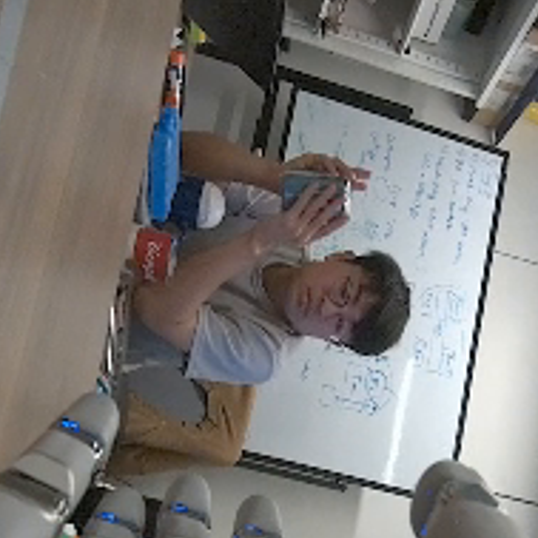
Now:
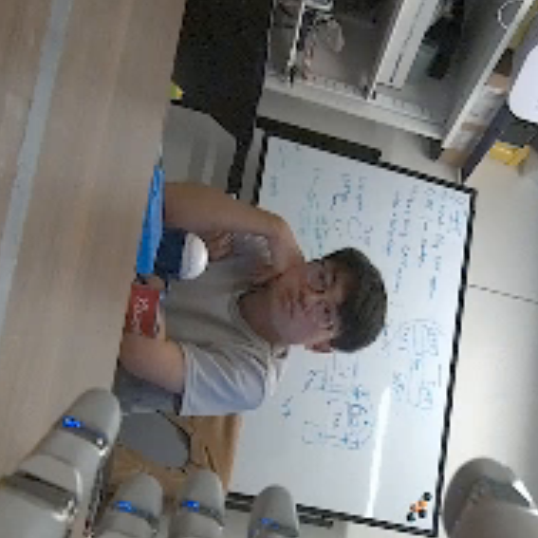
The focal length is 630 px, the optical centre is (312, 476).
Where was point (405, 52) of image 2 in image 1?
[442, 4]
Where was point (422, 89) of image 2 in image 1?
[458, 45]
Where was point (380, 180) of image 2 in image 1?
[409, 140]
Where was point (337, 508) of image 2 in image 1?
[351, 471]
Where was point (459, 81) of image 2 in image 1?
[497, 37]
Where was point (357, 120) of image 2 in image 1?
[389, 77]
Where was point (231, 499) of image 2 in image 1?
[249, 460]
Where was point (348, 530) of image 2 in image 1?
[363, 496]
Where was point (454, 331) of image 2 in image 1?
[478, 298]
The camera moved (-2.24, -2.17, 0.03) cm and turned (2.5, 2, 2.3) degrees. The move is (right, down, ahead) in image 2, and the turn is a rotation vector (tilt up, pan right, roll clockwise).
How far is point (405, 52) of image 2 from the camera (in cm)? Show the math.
In image 1: (442, 4)
Lens distortion: small, but non-square pixels can throw off triangulation
Depth ≈ 218.6 cm
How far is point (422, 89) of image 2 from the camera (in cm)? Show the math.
In image 1: (458, 45)
Lens distortion: small, but non-square pixels can throw off triangulation
Depth ≈ 233.6 cm
